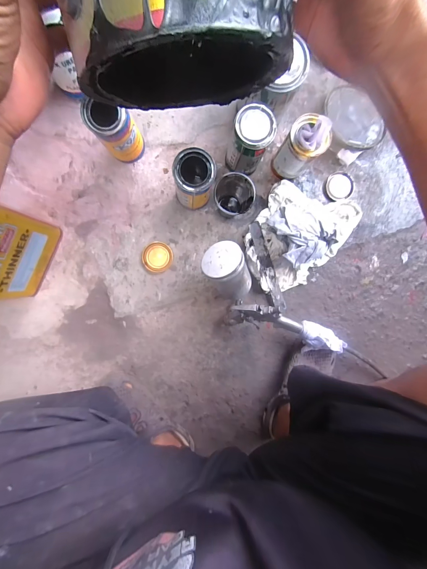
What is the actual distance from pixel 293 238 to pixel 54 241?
489mm

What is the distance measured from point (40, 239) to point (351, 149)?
0.661m

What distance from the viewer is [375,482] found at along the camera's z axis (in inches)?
9.27

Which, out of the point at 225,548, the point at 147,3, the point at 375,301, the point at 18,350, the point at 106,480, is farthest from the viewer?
the point at 375,301

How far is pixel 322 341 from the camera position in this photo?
0.519 meters

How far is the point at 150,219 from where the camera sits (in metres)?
0.551

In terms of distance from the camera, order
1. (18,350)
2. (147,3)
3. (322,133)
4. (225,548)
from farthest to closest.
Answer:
(18,350) → (322,133) → (225,548) → (147,3)

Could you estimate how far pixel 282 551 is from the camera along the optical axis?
17.7cm

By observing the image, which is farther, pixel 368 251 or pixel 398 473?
pixel 368 251

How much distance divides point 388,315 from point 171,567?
640 mm

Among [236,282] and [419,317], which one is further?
[419,317]

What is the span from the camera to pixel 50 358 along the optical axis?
1.816 feet

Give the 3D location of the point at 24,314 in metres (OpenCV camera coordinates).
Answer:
(-0.408, 0.065, 0.542)

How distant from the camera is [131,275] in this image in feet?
1.821

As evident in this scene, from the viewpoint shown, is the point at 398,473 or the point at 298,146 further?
the point at 298,146

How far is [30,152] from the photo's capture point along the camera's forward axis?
1.746ft

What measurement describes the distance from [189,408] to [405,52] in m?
0.650

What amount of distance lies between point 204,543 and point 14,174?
69.9 centimetres

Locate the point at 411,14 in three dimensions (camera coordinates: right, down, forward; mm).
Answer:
(126, -172, 160)

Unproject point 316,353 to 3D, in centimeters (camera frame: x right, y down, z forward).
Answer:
(23.3, 15.7, 56.9)

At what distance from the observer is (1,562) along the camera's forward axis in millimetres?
203

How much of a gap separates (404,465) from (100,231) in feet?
1.963

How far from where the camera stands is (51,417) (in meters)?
0.273
